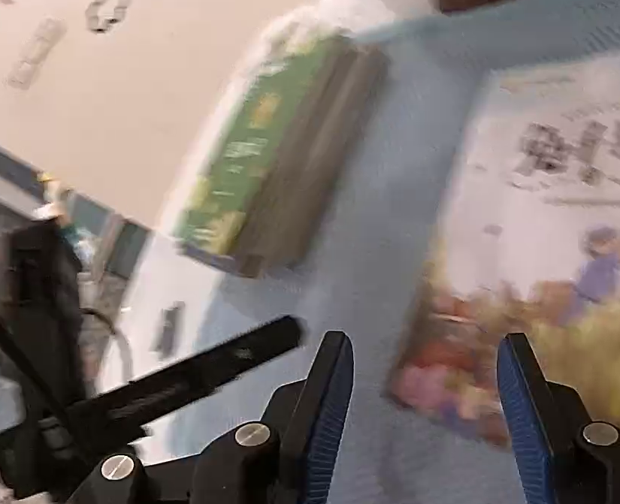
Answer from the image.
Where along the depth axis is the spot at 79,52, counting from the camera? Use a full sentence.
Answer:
The spot at 79,52 sits 1.413 m from the camera.
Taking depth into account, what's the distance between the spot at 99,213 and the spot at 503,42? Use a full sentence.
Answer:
The 3D distance between the spot at 99,213 and the spot at 503,42 comes to 1.837 m.
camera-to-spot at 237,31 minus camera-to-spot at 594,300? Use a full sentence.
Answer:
Behind the spot at 594,300, at a greater camera distance, sits the spot at 237,31, by 1.497 m.
